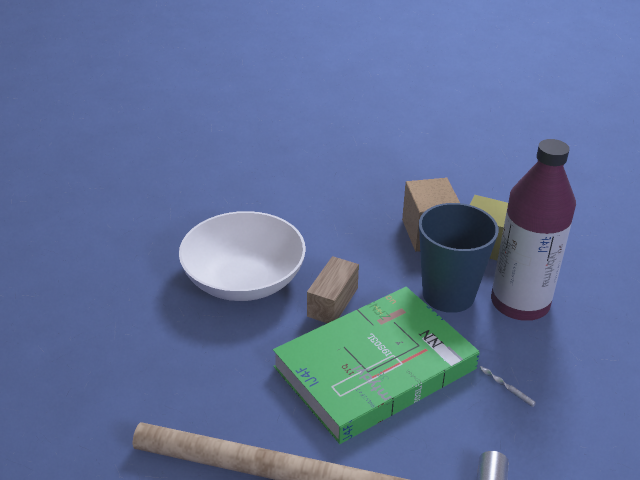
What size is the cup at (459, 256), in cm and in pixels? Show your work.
Physical size ≈ 12.0 cm
Endpoints: (459, 203), (459, 311)
Apparent size = 311 − 203 = 108 px
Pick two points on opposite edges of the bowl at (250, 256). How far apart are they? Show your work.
Physical size ≈ 14.1 cm
Endpoints: (179, 256), (303, 256)
Apparent size = 303 − 179 = 124 px
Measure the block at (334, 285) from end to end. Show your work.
Physical size ≈ 7.7 cm
Endpoints: (313, 318), (351, 262)
Apparent size = √((351 − 313)² + (318 − 262)²) = 68 px
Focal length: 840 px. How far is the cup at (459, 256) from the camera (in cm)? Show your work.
Depth = focal length × physical size ÷ apparent size = 840 × 12.0 ÷ 108 = 93.3 cm
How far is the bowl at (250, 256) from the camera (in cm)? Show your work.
Depth = focal length × physical size ÷ apparent size = 840 × 14.1 ÷ 124 = 95.5 cm
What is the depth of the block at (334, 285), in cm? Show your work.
Depth = focal length × physical size ÷ apparent size = 840 × 7.7 ÷ 68 = 95.1 cm
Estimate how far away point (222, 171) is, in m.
1.155
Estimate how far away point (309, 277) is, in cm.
98.3
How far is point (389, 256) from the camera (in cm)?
101.5
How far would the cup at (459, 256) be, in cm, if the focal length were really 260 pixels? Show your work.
Depth = focal length × physical size ÷ apparent size = 260 × 12.0 ÷ 108 = 28.9 cm
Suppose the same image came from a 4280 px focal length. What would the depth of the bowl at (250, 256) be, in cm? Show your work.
Depth = focal length × physical size ÷ apparent size = 4280 × 14.1 ÷ 124 = 486.7 cm
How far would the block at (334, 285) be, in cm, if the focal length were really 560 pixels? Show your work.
Depth = focal length × physical size ÷ apparent size = 560 × 7.7 ÷ 68 = 63.4 cm
